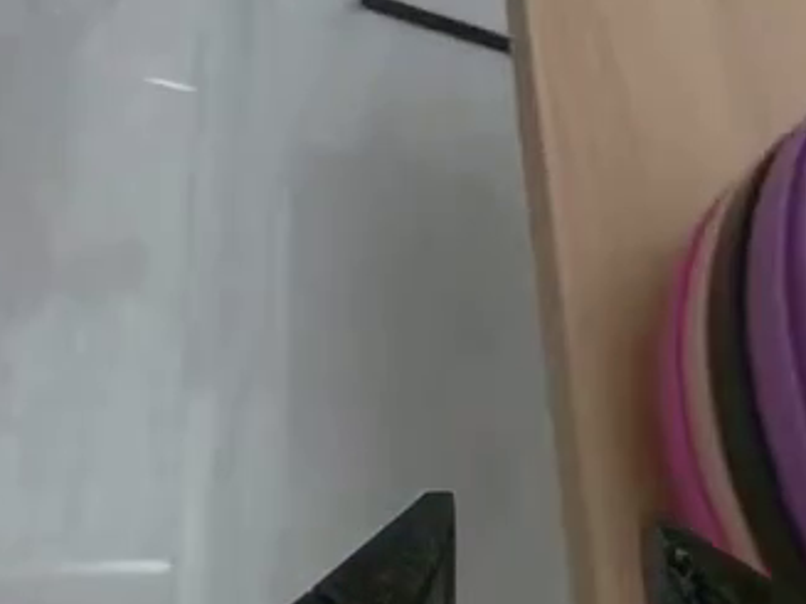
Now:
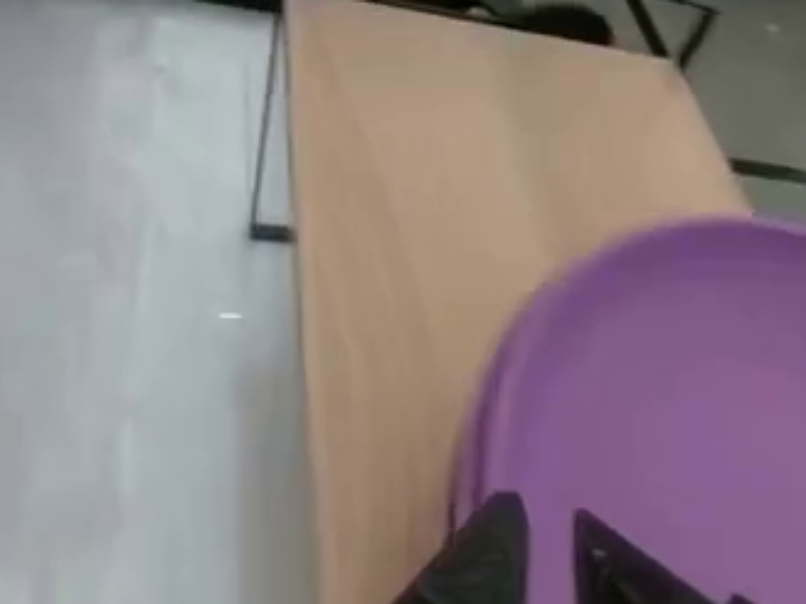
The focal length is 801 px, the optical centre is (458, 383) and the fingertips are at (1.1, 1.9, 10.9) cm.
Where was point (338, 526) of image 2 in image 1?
[581, 325]
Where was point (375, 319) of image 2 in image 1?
[594, 117]
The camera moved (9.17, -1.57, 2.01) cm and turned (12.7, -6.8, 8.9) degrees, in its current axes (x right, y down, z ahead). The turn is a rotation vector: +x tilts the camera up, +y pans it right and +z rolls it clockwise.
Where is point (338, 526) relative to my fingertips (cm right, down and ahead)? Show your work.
Match in image 1: (581, 325)
Lens distortion: small
Without the rotation = (581, 325) rotated by (-12.7, 6.8, -8.9) degrees = (685, 477)
Shift in x = 685 - 338 = 347 px
Pixels from centre = 685 - 458 = 227 px
Depth = (focal length × move right - pixels from centre × move ahead) / shift = (801 × 9.17 - 227 × 2.01) / 347 = (7345.17 - 456.27) / 347 = 6888.9 / 347 = 19.9 cm
Right of the camera = (x - centre x) × depth / focal length = (338 - 458) × 19.9 / 801 = -3.0 cm
Down from the camera = (y - centre y) × depth / focal length = (526 - 383) × 19.9 / 801 = 3.6 cm
From the fingertips = (right, down, depth) - fingertips = (-3.0, 3.6, 19.9) - (1.1, 1.9, 10.9) = (-4.1, 1.7, 9.0) cm
Would closing now pinch that exact spot? no
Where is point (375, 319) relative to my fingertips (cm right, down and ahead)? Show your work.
Match in image 1: (594, 117)
Lens distortion: small
Without the rotation = (594, 117) rotated by (-12.7, 6.8, -8.9) degrees = (656, 275)
Shift in x = 656 - 375 = 281 px
Pixels from centre = 656 - 458 = 198 px
Depth = (focal length × move right - pixels from centre × move ahead) / shift = (801 × 9.17 - 198 × 2.01) / 281 = (7345.17 - 397.98) / 281 = 6947.19 / 281 = 24.7 cm
Right of the camera = (x - centre x) × depth / focal length = (375 - 458) × 24.7 / 801 = -2.6 cm
Down from the camera = (y - centre y) × depth / focal length = (319 - 383) × 24.7 / 801 = -2.0 cm
From the fingertips = (right, down, depth) - fingertips = (-2.6, -2.0, 24.7) - (1.1, 1.9, 10.9) = (-3.7, -3.9, 13.8) cm
Would closing now pinch that exact spot? no
